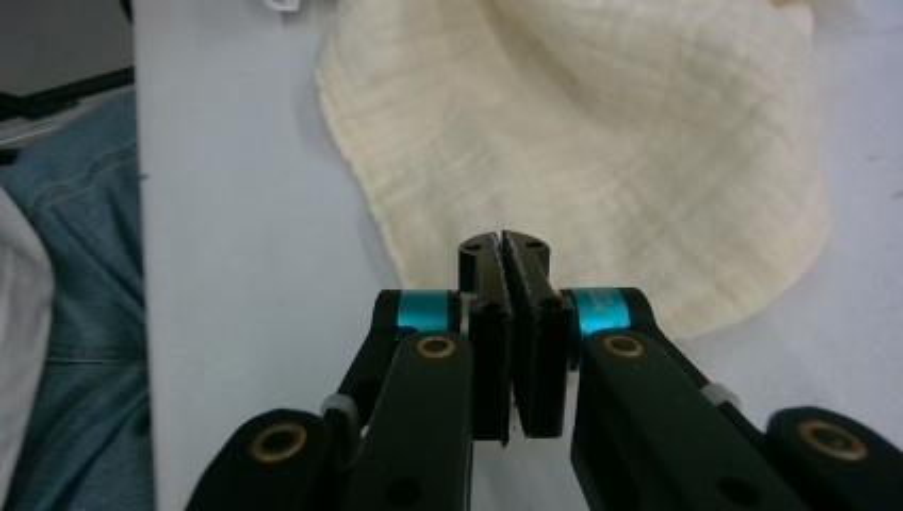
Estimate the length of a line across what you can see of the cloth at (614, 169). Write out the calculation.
Real span: about 15.1 cm
Endpoints: (354, 169), (821, 169)
Apparent span = 821 - 354 = 467 px
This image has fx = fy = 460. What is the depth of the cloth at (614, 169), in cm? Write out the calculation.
Depth = focal length * real span / apparent span = 460 * 15.1 / 467 = 14.9 cm
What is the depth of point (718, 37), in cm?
14.2
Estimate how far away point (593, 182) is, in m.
0.151
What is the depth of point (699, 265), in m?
0.131
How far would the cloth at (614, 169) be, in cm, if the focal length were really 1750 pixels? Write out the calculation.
Depth = focal length * real span / apparent span = 1750 * 15.1 / 467 = 56.6 cm
